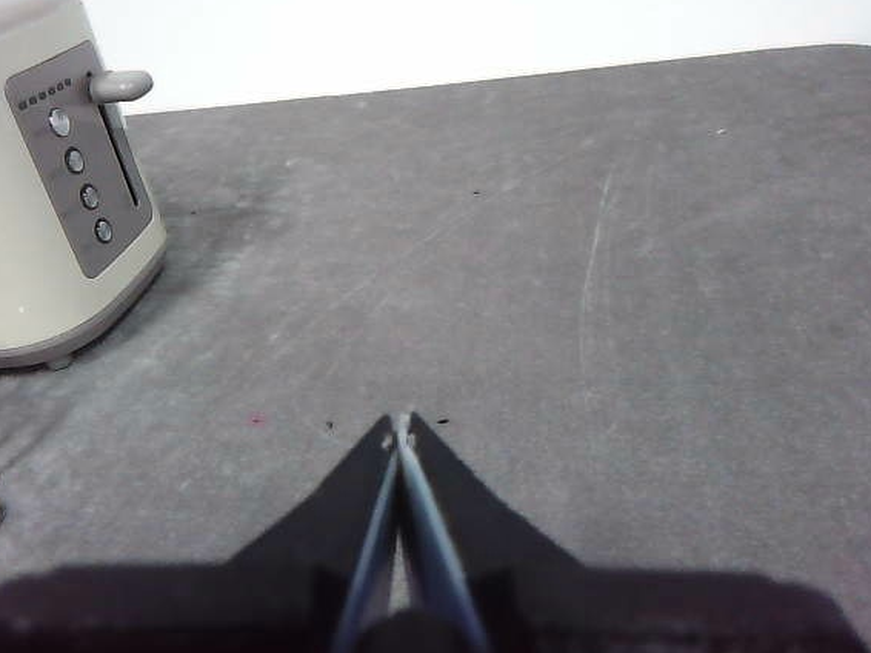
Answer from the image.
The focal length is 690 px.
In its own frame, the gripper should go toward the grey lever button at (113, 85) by fifteen centimetres left and four centimetres up.
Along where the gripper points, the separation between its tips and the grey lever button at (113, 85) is twenty-nine centimetres.
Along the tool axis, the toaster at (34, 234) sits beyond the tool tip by twenty-three centimetres.
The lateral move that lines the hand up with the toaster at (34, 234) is eighteen centimetres left.
